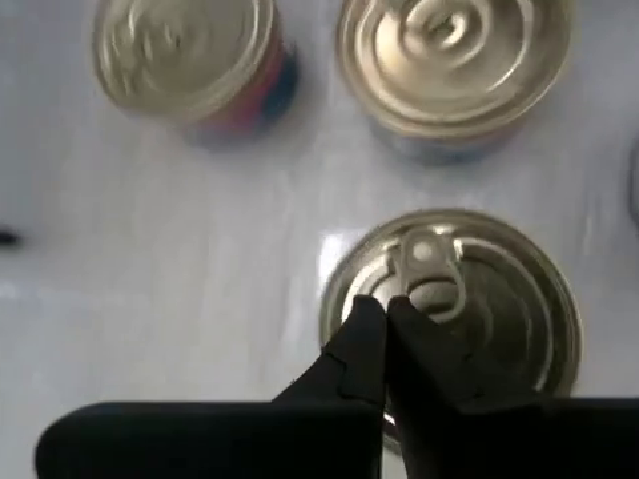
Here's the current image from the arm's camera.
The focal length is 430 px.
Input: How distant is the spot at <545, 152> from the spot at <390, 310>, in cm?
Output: About 13.7 centimeters
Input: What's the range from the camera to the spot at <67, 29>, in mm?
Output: About 267 millimeters
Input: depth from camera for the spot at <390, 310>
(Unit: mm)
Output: About 95 millimeters
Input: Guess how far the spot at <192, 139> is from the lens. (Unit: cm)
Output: About 23.5 centimeters
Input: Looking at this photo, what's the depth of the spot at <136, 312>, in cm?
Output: About 22.9 centimeters
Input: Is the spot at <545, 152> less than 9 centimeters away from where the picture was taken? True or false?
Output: False
